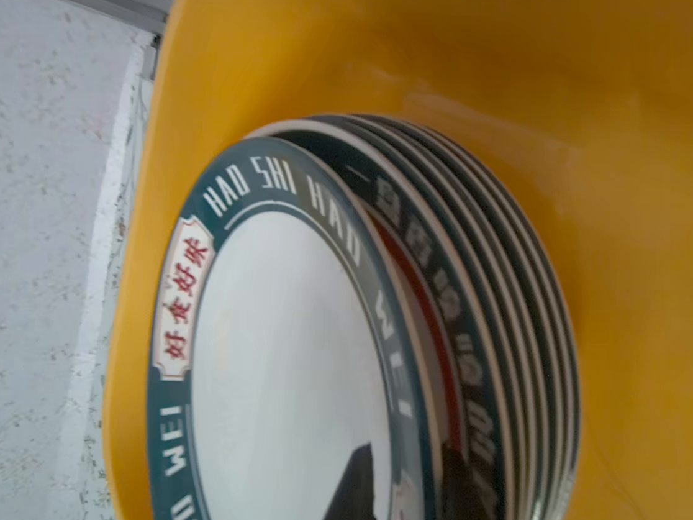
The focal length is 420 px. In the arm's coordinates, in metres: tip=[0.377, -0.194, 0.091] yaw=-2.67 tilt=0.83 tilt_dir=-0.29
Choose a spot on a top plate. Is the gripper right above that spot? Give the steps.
Top plate: at (286, 389)
Where the gripper would land: (403, 473)
Offset right in the image ≈ -0.062 m
Offset up in the image ≈ 0.004 m
Image right, in the arm's axes = (cos(yaw), sin(yaw)) = (cos(-2.67), sin(-2.67)) = (-0.891, -0.454)
Image up, in the arm's axes = (-sin(yaw), cos(yaw)) = (0.454, -0.891)
Move = offset right × image right + offset up × image up = -0.062 × (-0.891, -0.454) + 0.004 × (0.454, -0.891) = (0.057, 0.025) m
Target = tip + move = (0.377, -0.194) + (0.057, 0.025) = (0.434, -0.169) m
Length of the move = √(0.057² + 0.025²) = 0.062 m
Lined up (within 0.02 m)? 0.062 ≥ 0.02, so no
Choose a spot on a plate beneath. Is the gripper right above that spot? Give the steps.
Plate beneath: at (451, 311)
Where the gripper would land: (403, 473)
Offset right in the image ≈ 0.010 m
Offset up in the image ≈ 0.034 m
Image right, in the arm's axes = (cos(yaw), sin(yaw)) = (cos(-2.67), sin(-2.67)) = (-0.891, -0.454)
Image up, in the arm's axes = (-sin(yaw), cos(yaw)) = (0.454, -0.891)
Move = offset right × image right + offset up × image up = 0.010 × (-0.891, -0.454) + 0.034 × (0.454, -0.891) = (0.007, -0.035) m
Target = tip + move = (0.377, -0.194) + (0.007, -0.035) = (0.384, -0.229) m
Length of the move = √(0.007² + (-0.035)²) = 0.036 m
Lined up (within 0.02 m)? 0.036 ≥ 0.02, so no
